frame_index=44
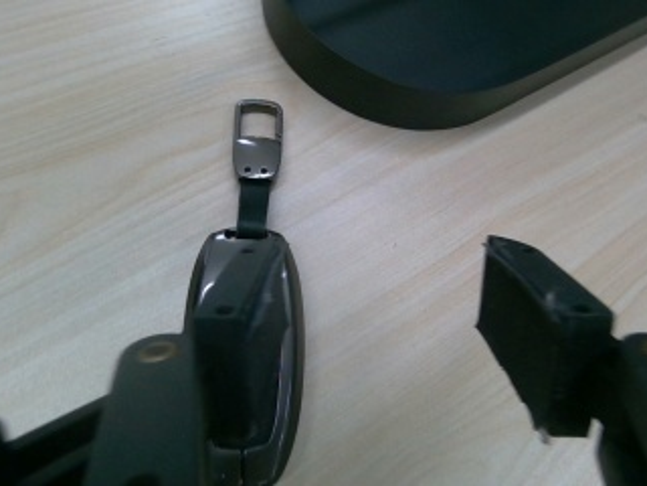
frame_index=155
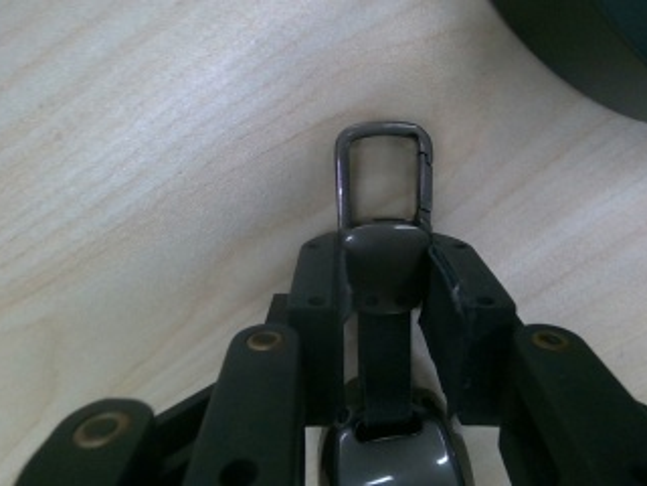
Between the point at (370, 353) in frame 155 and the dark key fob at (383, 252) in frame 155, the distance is 0.9 inches.
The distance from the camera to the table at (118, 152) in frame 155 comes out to 3.9 inches.
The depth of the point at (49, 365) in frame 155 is 4.6 inches.
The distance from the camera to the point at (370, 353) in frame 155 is 3.6 inches.
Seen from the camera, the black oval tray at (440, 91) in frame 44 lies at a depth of 7.3 inches.
